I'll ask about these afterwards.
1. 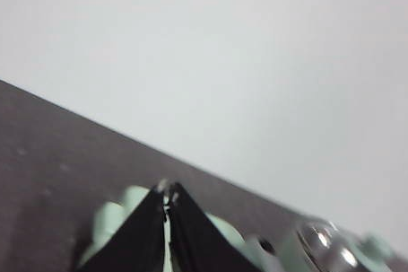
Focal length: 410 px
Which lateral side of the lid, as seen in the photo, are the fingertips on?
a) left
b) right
a
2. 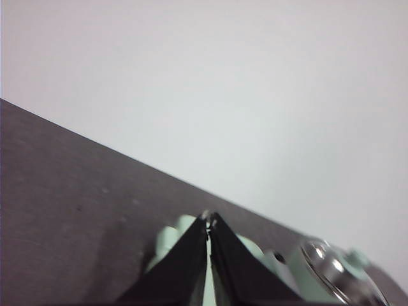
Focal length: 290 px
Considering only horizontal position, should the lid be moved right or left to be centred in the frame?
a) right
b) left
b
